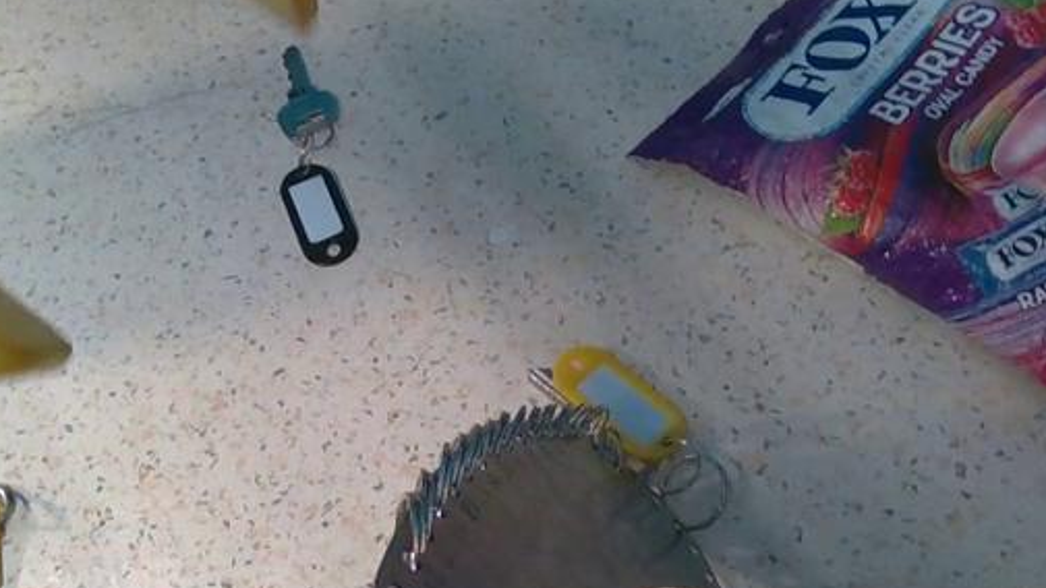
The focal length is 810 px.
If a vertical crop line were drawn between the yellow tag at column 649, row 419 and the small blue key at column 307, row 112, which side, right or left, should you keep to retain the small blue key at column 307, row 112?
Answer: left
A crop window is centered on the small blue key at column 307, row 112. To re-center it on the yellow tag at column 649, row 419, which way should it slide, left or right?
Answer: right
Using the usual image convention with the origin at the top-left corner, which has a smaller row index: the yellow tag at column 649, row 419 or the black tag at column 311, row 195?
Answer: the black tag
